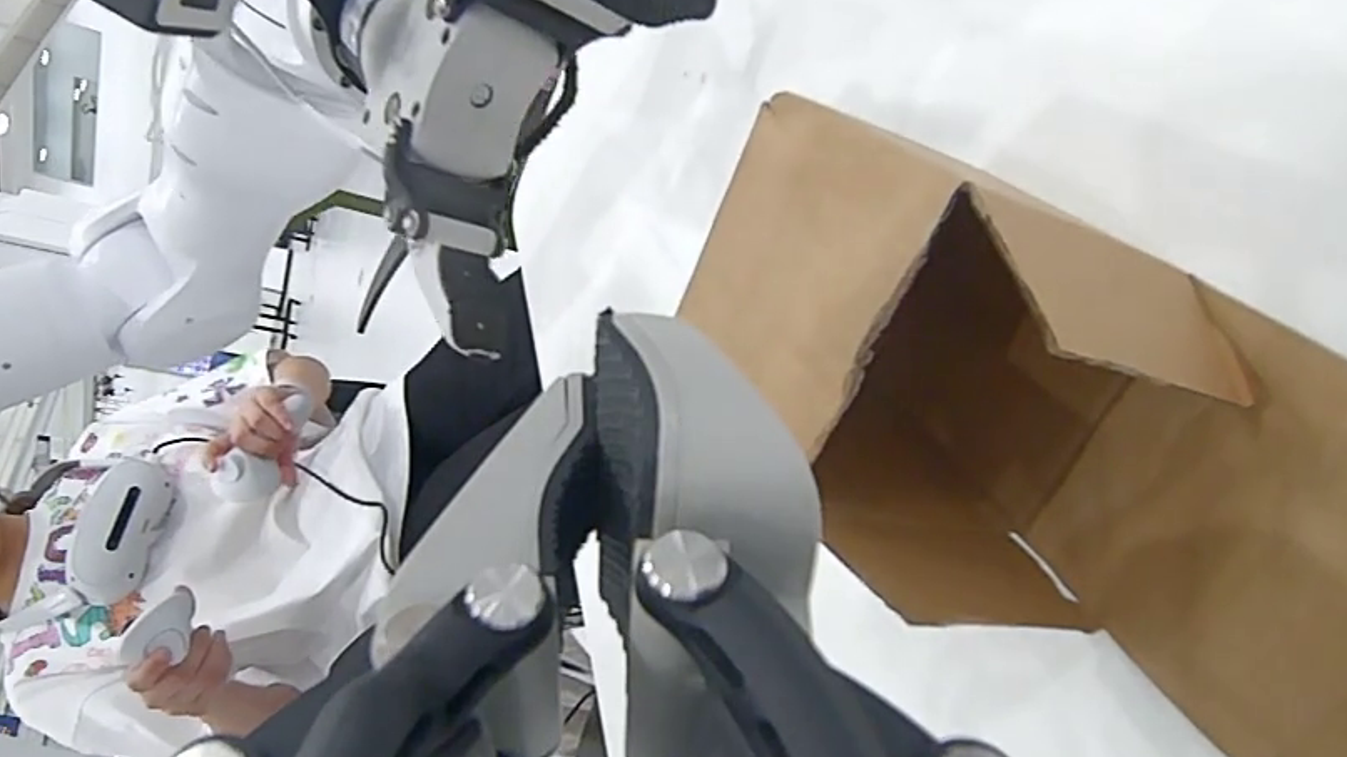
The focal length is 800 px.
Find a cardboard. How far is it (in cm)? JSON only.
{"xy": [1342, 584], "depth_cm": 14.8}
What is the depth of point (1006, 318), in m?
0.23
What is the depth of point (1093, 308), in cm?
15.0
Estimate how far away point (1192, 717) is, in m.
0.17
